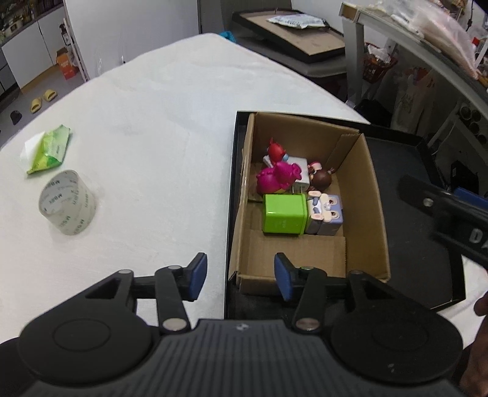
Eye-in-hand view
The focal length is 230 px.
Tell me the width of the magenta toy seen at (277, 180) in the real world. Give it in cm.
3.2 centimeters
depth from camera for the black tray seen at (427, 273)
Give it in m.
0.267 meters
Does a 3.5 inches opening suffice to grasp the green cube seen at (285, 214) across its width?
yes
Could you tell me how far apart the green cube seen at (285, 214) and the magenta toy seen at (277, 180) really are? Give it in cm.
4.6 centimeters
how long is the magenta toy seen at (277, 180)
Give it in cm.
6.1 centimeters
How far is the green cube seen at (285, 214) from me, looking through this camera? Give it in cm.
25.7 centimeters
